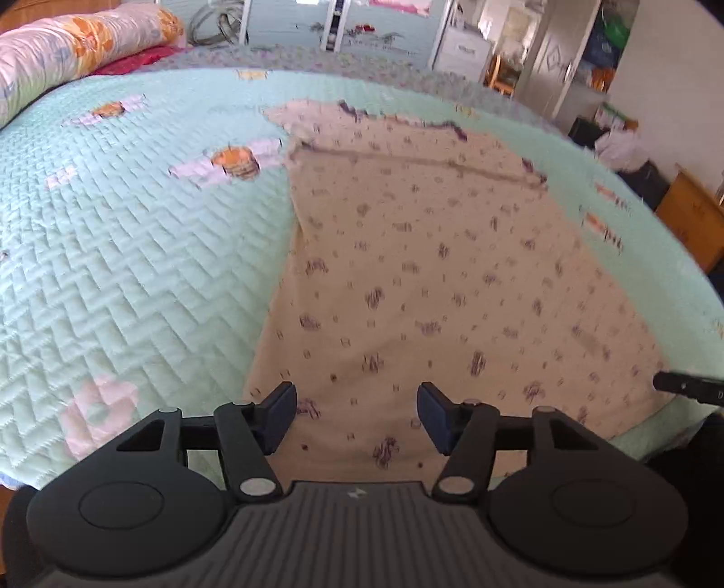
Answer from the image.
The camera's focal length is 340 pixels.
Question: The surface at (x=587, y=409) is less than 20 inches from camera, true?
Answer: Yes.

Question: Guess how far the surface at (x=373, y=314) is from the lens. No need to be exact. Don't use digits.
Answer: Nine inches.

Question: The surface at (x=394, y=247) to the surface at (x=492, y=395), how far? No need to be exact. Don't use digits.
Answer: Six inches.

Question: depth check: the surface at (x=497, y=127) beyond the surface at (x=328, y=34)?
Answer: No.

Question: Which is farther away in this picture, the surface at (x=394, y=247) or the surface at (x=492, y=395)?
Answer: The surface at (x=394, y=247).

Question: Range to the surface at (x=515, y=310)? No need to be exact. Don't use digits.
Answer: Ten inches.

